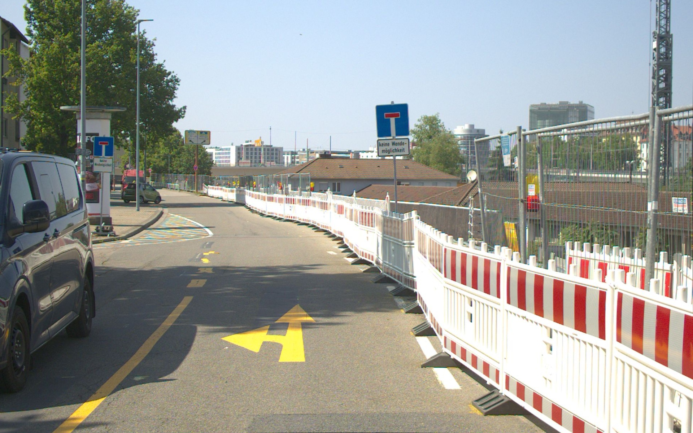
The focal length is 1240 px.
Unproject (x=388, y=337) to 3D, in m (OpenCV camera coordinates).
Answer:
(0.46, 1.28, 12.66)

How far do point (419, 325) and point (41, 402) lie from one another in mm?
5397

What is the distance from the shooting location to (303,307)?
15567 mm

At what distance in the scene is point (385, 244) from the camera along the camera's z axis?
21.4 meters

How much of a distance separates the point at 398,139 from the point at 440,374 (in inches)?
495

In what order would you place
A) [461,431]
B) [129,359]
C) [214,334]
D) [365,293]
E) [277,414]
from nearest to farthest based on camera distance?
[461,431], [277,414], [129,359], [214,334], [365,293]

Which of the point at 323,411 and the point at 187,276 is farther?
the point at 187,276

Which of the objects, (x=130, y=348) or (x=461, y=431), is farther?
(x=130, y=348)

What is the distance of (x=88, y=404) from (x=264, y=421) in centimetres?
156

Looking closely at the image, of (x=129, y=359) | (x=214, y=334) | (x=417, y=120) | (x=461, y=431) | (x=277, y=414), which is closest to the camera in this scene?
(x=461, y=431)

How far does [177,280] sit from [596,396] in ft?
46.1

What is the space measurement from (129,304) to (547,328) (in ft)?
32.5

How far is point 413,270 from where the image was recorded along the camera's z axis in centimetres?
1704

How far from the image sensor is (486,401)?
29.2ft

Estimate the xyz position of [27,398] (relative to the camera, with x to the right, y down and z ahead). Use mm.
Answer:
(-2408, 1406, 9414)

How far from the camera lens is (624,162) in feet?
26.7

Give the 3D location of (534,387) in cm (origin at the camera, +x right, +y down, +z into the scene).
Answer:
(120, 110, 779)

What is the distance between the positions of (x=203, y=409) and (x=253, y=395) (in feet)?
1.91

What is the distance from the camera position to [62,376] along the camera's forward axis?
10471mm

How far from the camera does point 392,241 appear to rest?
63.3 ft

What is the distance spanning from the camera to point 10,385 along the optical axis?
31.4ft

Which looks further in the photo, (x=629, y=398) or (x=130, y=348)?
(x=130, y=348)

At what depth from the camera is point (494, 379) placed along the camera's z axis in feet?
29.2
